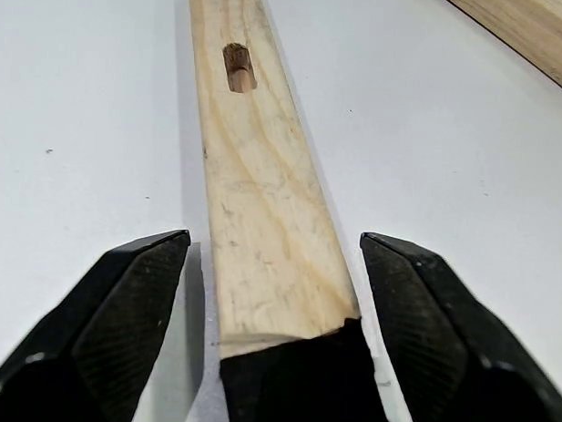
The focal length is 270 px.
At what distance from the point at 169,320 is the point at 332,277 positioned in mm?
56

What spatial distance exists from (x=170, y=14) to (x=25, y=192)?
0.138 meters

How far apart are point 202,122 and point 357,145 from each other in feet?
0.244

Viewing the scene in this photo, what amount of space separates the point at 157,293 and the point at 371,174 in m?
0.102

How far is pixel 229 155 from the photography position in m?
0.099

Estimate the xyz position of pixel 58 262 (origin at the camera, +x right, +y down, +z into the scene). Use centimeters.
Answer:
(-8.2, 1.9, 10.2)

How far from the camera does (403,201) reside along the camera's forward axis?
12.5 cm

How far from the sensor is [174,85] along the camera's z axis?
0.151 m

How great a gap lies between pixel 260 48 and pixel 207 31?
0.027 metres

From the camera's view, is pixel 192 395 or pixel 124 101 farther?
pixel 124 101

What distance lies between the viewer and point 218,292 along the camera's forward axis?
75 mm

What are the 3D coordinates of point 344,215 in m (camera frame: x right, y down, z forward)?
(0.028, 0.002, 0.119)

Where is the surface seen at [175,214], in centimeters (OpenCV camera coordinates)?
(-4.4, 0.2, 11.6)

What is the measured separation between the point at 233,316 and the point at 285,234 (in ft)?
0.090

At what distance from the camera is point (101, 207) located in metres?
0.114

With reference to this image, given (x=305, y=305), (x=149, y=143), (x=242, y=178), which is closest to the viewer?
(x=305, y=305)

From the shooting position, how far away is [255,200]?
0.293ft

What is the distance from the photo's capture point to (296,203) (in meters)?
0.089

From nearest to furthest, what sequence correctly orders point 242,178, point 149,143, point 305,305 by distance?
point 305,305 → point 242,178 → point 149,143

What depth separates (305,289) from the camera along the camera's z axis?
0.074 m

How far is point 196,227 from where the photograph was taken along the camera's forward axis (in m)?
0.114

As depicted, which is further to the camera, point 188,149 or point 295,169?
point 188,149

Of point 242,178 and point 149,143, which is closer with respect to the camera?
point 242,178
